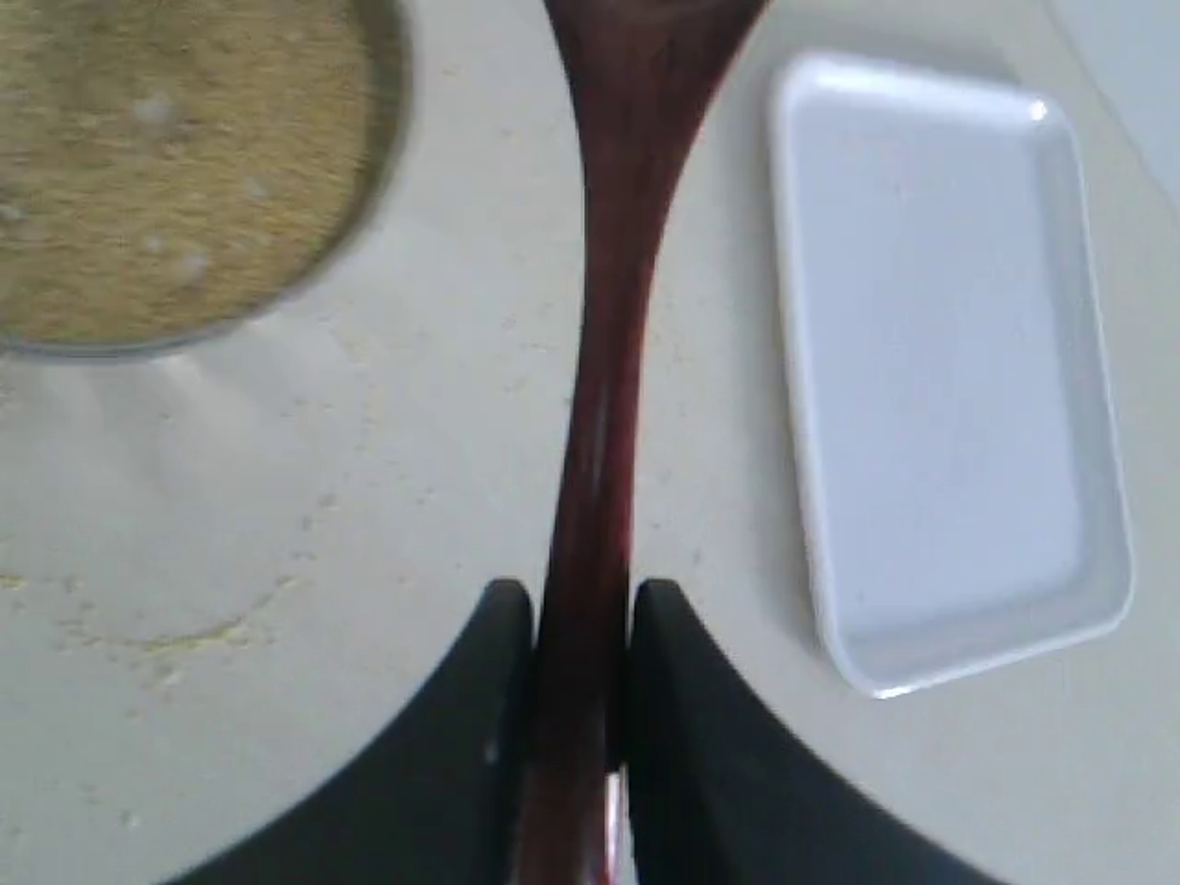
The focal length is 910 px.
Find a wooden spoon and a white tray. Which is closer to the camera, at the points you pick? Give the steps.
Wooden spoon: at (646, 59), depth ≈ 11.4 cm
White tray: at (955, 450), depth ≈ 39.7 cm
Depths: 11.4 < 39.7
Answer: wooden spoon
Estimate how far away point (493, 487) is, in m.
0.292
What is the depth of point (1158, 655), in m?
0.448
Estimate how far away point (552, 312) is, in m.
0.309
